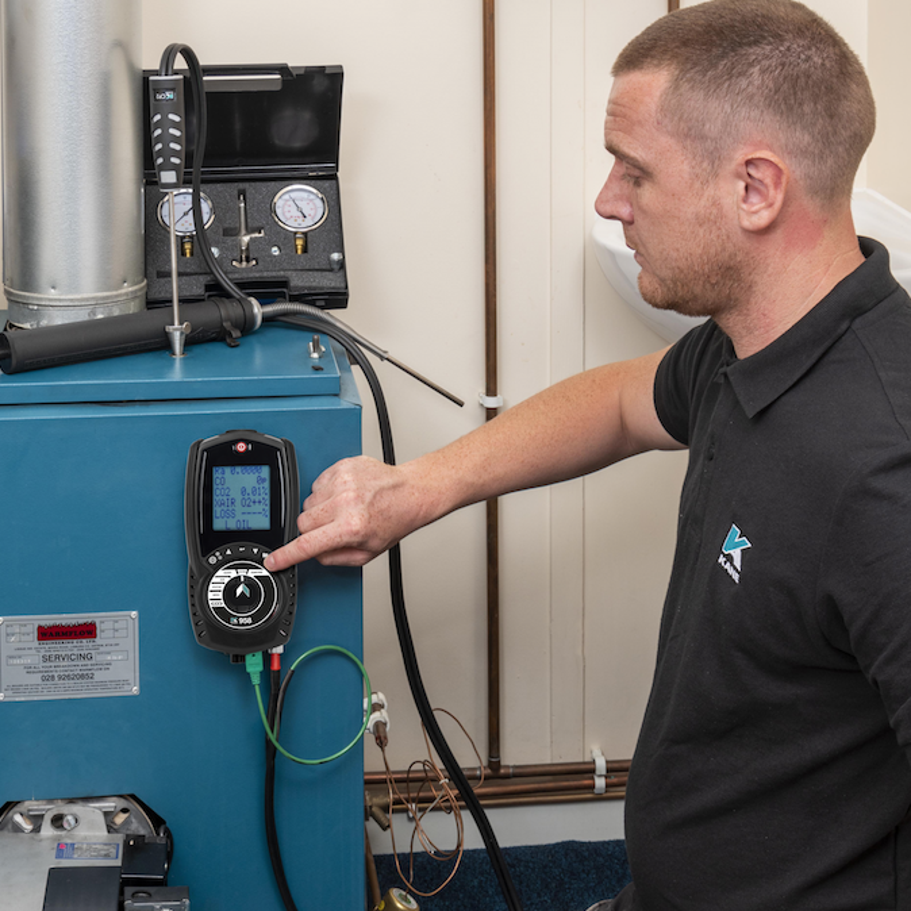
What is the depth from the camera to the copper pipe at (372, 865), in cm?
148.7
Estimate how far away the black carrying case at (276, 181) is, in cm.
132.9
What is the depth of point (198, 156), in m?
1.168
